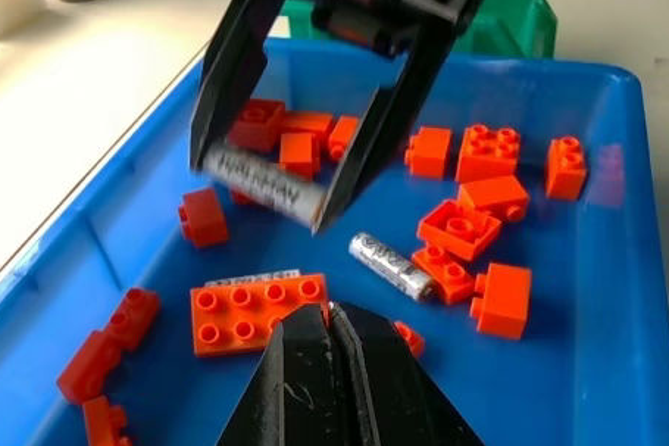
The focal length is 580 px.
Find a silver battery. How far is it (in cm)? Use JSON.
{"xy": [388, 264], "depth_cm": 26.1}
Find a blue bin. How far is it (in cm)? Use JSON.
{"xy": [572, 406], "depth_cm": 21.5}
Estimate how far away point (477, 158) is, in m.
0.298
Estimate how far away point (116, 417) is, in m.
0.227
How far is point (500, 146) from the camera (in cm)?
29.9
